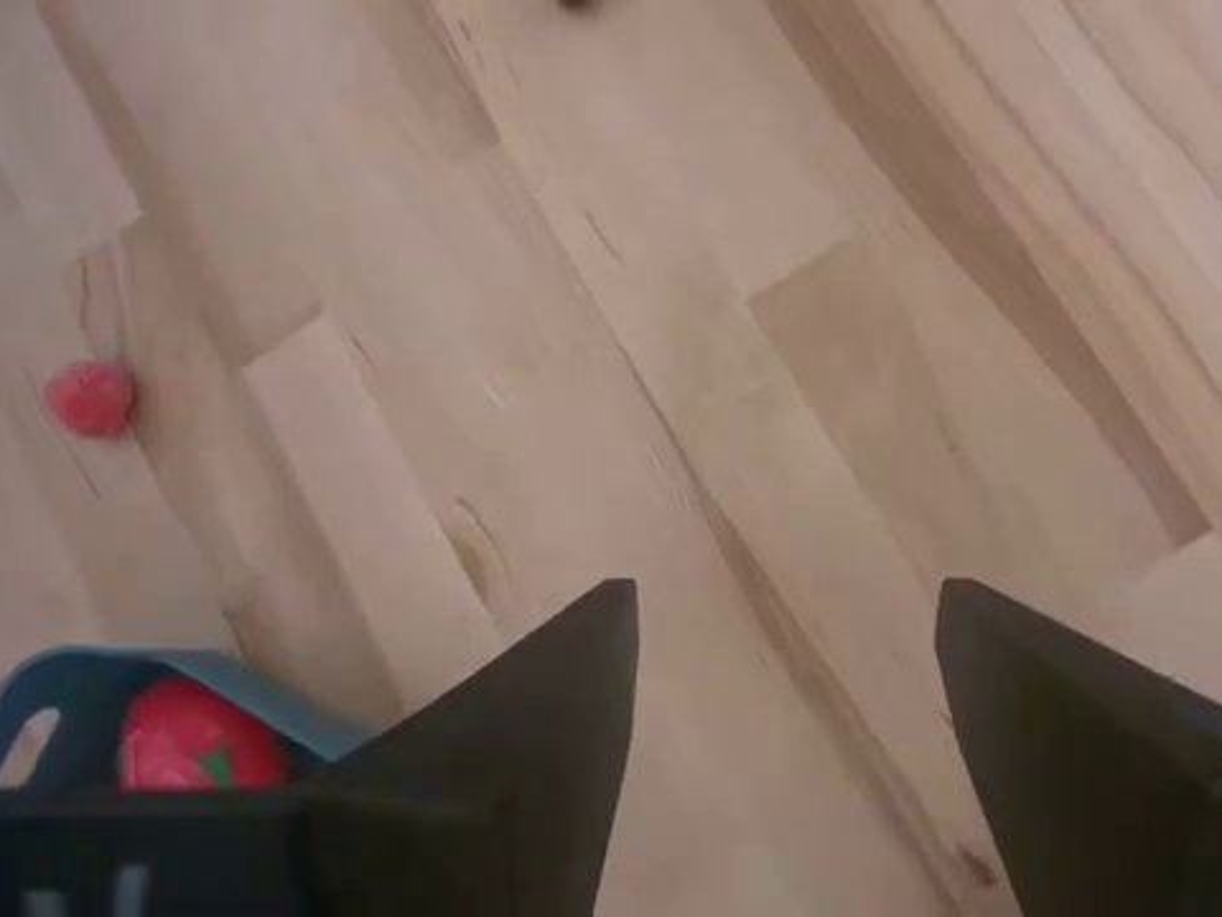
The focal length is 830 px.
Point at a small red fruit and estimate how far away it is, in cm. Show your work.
Position in the image: (92, 393)
Edges: (90, 362), (90, 436)
Span in pixels = 436 - 362 = 74 px
Real span ≈ 2.8 cm
Distance from the camera = focal length · real span / span in pixels = 830 · 2.8 / 74 = 31.4 cm
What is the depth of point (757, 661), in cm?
28.7
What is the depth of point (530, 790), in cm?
6.3
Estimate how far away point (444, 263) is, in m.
0.314
